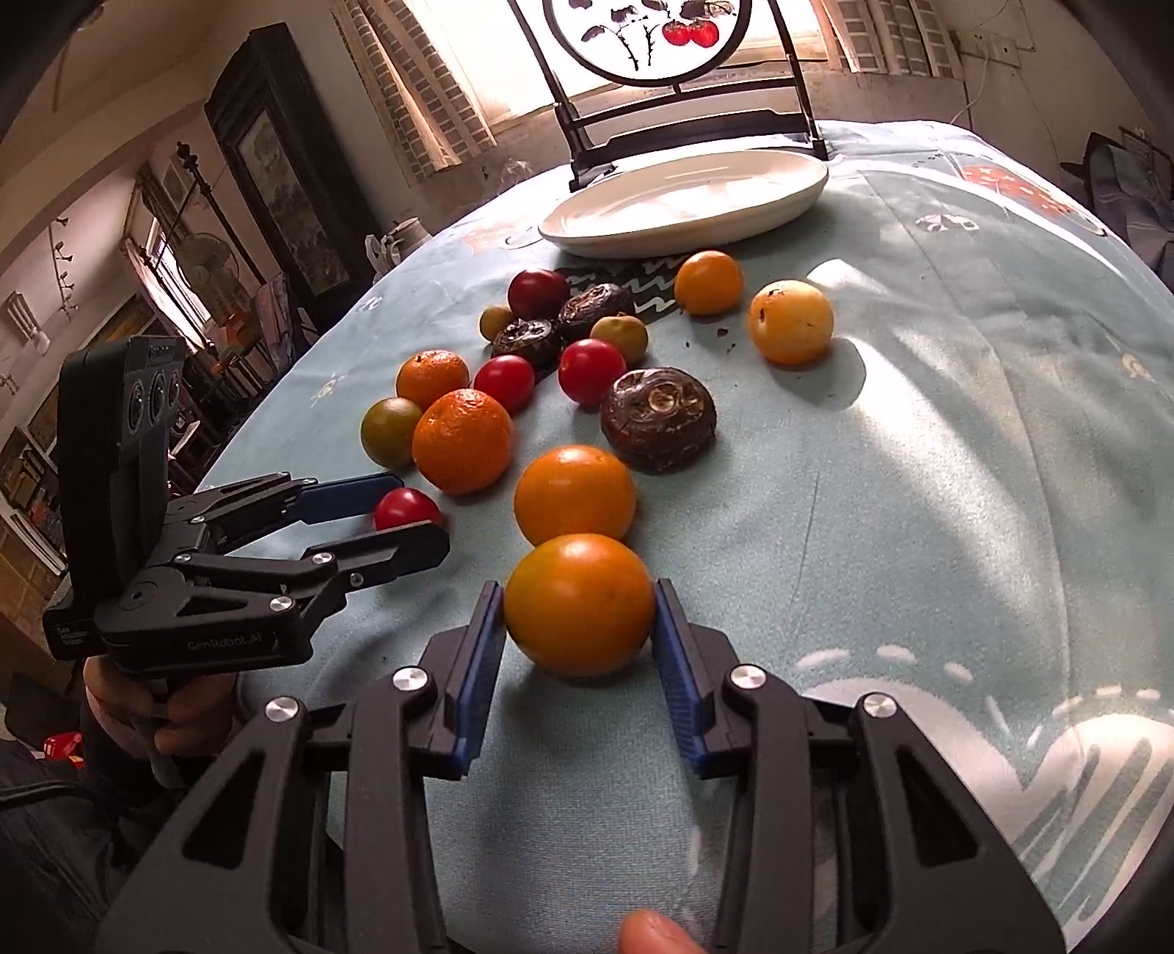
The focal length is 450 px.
Do you know how wide the orange at <580, 604> is?
(1) 10 millimetres
(2) 5 millimetres
(3) 37 millimetres
(4) 19 millimetres

3

Which of the two, the orange at <580, 604> or the red cherry tomato at <588, 369>, is further from the camera?
(1) the red cherry tomato
(2) the orange

1

Calculate the distance from the red cherry tomato at <588, 369> to the white plate at <690, 203>.
(1) 528 millimetres
(2) 276 millimetres

2

Find the distance between the yellow-orange tomato at <789, 319> and the camera.
(1) 266 millimetres
(2) 97 millimetres
(3) 441 millimetres
(4) 161 millimetres

4

